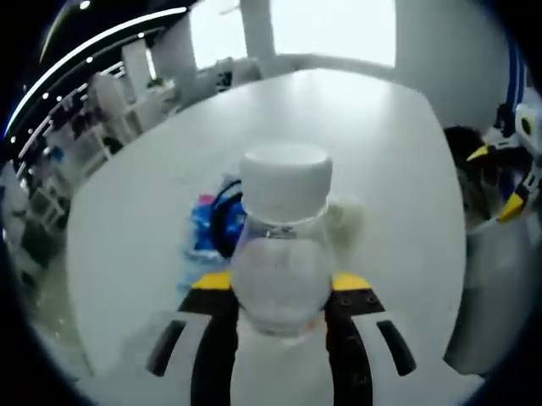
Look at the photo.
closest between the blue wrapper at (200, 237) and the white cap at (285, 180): the white cap
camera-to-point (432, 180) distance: 307 mm
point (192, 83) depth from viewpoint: 1723 mm
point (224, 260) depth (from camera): 216 mm
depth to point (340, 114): 549 mm
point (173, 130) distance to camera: 601 mm
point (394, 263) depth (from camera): 204 mm
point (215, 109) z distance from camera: 700 mm
